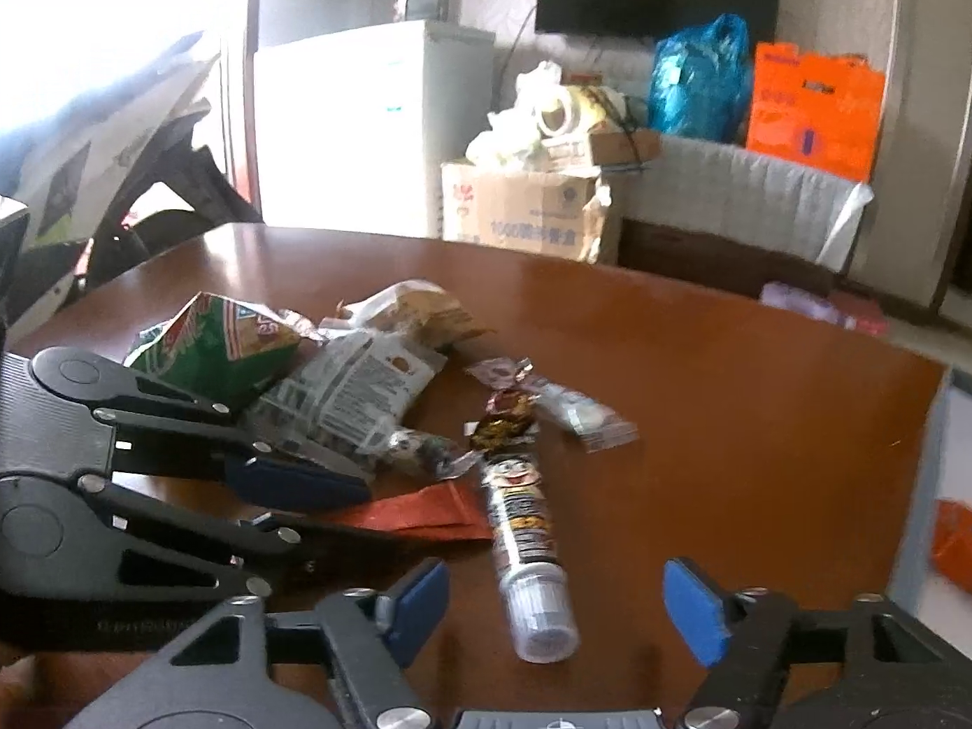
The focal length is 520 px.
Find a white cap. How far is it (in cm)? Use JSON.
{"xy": [542, 627], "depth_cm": 14.6}
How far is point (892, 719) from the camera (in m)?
0.052
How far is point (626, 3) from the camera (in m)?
1.443
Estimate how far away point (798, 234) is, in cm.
145.3
